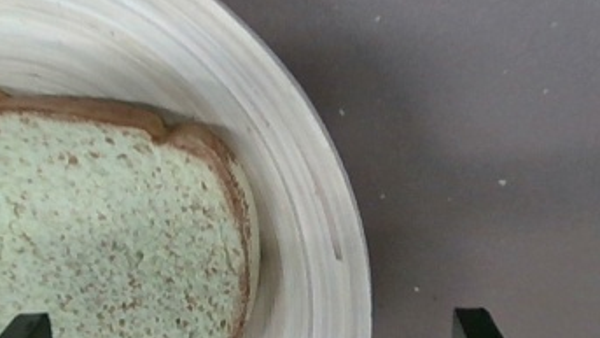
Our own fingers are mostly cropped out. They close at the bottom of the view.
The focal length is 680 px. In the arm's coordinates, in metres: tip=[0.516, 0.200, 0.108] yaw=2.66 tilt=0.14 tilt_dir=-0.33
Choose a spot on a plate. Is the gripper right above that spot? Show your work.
Plate: pixel (294, 160)
Going straight down, the gripper lands at: (297, 214)
Offset right in the image ≈ 0.000 m
Offset up in the image ≈ 0.020 m
Image right, in the arm's axes = (cos(yaw), sin(yaw)) = (cos(2.66), sin(2.66)) = (-0.886, 0.463)
Image up, in the arm's axes = (-sin(yaw), cos(yaw)) = (-0.463, -0.886)
Move = offset right * image right + offset up * image up = 0.000 * (-0.886, 0.463) + 0.020 * (-0.463, -0.886) = (-0.009, -0.018) m
Target = tip + move = (0.516, 0.200) + (-0.009, -0.018) = (0.507, 0.182) m
Distance to move = sqrt((-0.009)^2 + (-0.018)^2) = 0.02012 m
Lined up (within 0.02 m)? 0.02012 >= 0.02, so no
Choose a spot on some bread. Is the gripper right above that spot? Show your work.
Bread: pixel (67, 239)
Going straight down, the gripper lands at: (297, 214)
Offset right in the image ≈ -0.088 m
Offset up in the image ≈ -0.013 m
Image right, in the arm's axes = (cos(yaw), sin(yaw)) = (cos(2.66), sin(2.66)) = (-0.886, 0.463)
Image up, in the arm's axes = (-sin(yaw), cos(yaw)) = (-0.463, -0.886)
Move = offset right * image right + offset up * image up = -0.088 * (-0.886, 0.463) + (-0.013) * (-0.463, -0.886) = (0.084, -0.029) m
Target = tip + move = (0.516, 0.200) + (0.084, -0.029) = (0.600, 0.171) m
Distance to move = sqrt(0.084^2 + (-0.029)^2) = 0.089 m
Lined up (within 0.02 m)? 0.089 >= 0.02, so no
